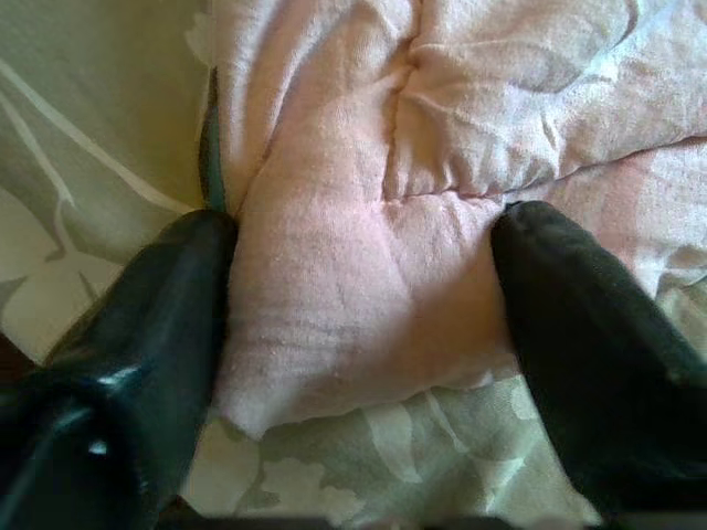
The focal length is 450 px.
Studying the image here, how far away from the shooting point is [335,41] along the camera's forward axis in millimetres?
81

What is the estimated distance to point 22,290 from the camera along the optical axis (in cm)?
9.1

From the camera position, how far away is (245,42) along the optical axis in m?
0.081

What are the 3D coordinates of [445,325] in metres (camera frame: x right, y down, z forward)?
(0.019, 0.012, 0.086)

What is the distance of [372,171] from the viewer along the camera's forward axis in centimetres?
8.3

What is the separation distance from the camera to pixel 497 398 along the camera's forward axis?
4.13 inches

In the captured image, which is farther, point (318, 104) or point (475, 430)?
point (475, 430)

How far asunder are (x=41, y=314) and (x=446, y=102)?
9.3cm

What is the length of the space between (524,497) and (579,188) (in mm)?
78

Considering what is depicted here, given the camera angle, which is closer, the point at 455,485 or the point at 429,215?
the point at 429,215

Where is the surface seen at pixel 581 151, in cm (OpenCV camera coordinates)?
(5.1, -2.5, 9.6)

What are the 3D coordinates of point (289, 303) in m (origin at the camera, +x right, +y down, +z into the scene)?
(-0.010, 0.007, 0.075)

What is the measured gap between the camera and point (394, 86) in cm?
8.5

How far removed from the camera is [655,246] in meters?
0.104

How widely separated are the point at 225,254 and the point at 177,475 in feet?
0.120

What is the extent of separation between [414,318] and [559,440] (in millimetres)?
32

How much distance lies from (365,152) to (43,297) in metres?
0.073

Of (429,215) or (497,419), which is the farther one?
(497,419)

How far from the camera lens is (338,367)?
0.259ft

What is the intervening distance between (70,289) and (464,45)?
0.304 ft

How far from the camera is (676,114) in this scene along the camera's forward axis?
3.83 inches
